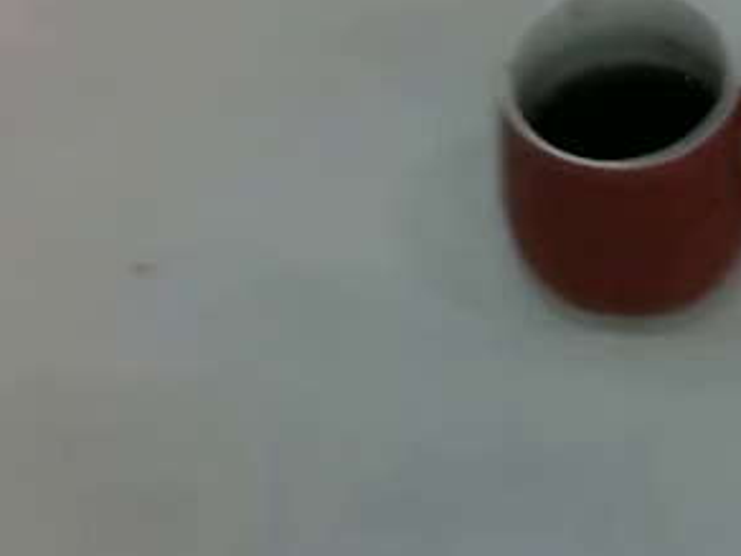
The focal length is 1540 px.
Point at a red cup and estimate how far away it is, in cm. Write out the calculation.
Pixel: (630, 186)
Edges: (563, 2), (732, 265)
Apparent span = √((732 - 563)² + (265 - 2)²) = 313 px
Actual span ≈ 10.9 cm
Distance = focal length × actual span / apparent span = 1540 × 10.9 / 313 = 53.6 cm
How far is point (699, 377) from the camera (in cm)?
54.7
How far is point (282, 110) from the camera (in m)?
0.614
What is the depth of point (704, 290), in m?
0.556
